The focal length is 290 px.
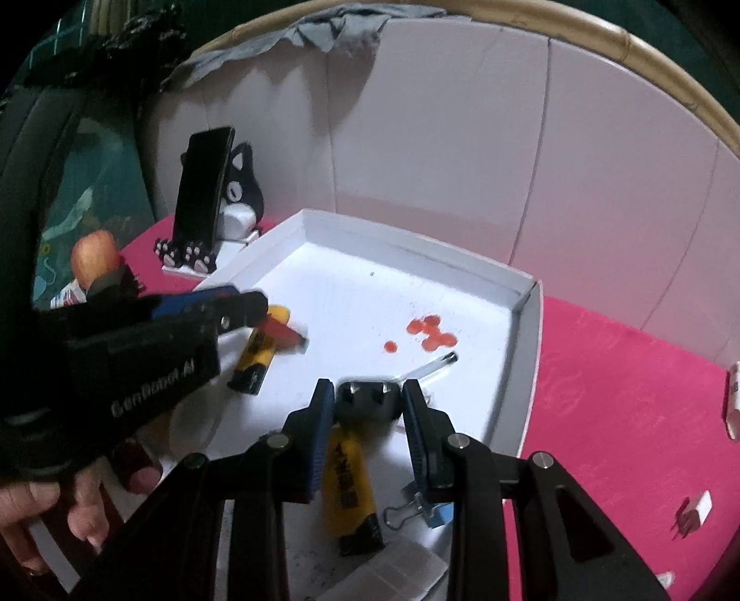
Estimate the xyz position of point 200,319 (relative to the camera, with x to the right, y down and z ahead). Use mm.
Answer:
(-62, 3, 93)

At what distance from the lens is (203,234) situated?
26.7 cm

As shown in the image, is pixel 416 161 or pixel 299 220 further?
pixel 299 220

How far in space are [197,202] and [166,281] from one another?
0.331 ft

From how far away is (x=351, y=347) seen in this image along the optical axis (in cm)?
21.6

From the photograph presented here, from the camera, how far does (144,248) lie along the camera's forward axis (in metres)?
0.338

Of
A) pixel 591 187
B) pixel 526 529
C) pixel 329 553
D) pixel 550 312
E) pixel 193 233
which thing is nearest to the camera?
pixel 526 529

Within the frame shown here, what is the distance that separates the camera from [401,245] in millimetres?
264

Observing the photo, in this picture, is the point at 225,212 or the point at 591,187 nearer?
the point at 591,187

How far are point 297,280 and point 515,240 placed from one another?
0.709 ft

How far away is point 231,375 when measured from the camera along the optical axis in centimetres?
19.6

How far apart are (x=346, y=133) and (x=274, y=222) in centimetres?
16.2

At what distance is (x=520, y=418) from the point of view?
0.452ft

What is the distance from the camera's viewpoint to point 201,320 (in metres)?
0.094

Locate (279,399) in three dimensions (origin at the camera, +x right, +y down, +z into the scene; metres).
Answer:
(-0.061, 0.060, 0.185)

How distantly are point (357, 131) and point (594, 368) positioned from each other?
312 millimetres

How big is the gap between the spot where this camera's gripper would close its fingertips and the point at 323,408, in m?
0.033

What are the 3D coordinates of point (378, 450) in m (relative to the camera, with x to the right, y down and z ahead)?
(0.007, 0.085, 0.160)

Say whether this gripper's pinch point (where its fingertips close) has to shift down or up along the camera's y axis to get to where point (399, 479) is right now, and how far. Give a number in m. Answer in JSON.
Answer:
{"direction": "down", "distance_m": 0.062}

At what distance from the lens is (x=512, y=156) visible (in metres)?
0.193

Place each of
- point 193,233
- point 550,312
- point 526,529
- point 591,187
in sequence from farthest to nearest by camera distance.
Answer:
point 193,233, point 550,312, point 591,187, point 526,529

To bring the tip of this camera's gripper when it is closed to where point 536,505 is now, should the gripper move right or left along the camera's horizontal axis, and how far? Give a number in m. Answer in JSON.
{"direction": "right", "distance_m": 0.043}

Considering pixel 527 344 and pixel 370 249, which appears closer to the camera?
pixel 527 344

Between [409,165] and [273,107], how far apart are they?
16.7 centimetres

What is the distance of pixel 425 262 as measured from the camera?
0.857 ft

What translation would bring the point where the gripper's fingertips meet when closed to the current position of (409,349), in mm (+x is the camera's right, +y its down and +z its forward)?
(31, -8, 85)

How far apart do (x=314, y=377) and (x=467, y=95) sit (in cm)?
25.7
